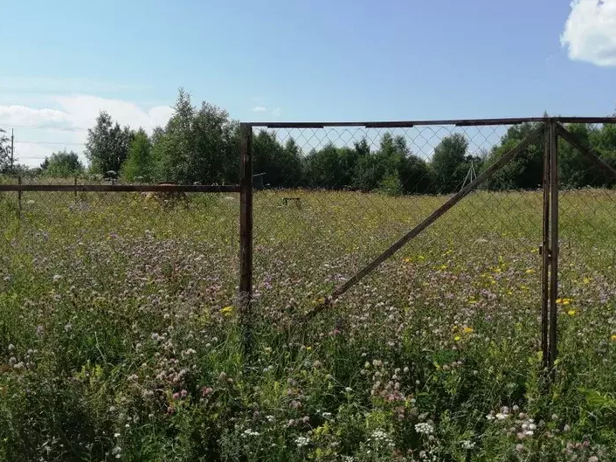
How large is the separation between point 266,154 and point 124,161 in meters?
58.6

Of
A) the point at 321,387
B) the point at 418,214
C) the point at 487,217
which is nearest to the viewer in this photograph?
the point at 321,387

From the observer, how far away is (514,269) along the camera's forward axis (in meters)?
6.10

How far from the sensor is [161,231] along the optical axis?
8258 mm

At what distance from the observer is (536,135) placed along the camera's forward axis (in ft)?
13.5

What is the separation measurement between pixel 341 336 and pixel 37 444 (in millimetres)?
2048

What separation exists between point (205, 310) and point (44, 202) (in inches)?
377

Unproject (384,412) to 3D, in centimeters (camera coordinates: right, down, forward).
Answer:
(44, 104, 360)

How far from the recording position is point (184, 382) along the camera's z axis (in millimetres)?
3796

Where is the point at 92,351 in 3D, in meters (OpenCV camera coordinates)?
(-1.49, 0.83, 4.21)

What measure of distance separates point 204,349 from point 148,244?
2544 millimetres

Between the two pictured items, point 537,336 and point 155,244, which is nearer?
point 537,336

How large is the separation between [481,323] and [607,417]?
43.4 inches

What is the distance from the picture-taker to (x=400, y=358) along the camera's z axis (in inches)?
168

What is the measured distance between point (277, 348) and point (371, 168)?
58.5 inches

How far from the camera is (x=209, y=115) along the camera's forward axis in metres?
37.2

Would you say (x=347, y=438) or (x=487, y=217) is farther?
(x=487, y=217)

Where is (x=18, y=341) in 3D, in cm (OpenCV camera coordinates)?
(-209, 79, 440)

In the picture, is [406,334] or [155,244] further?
[155,244]

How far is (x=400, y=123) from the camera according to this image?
4235mm

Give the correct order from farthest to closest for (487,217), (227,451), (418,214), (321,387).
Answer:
(487,217) > (418,214) > (321,387) > (227,451)

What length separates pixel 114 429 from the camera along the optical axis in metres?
3.50

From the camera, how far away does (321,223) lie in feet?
22.5
